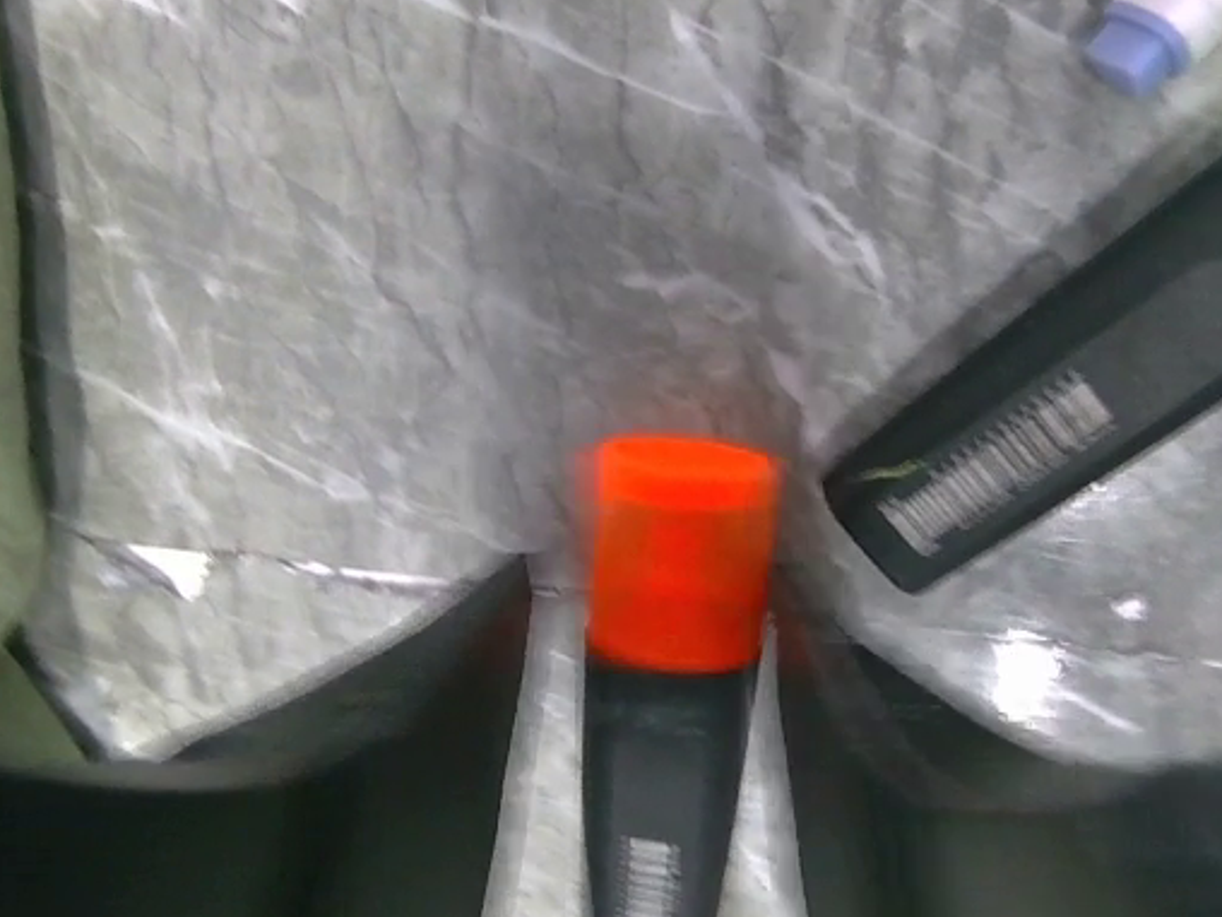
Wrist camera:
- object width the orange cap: 26mm
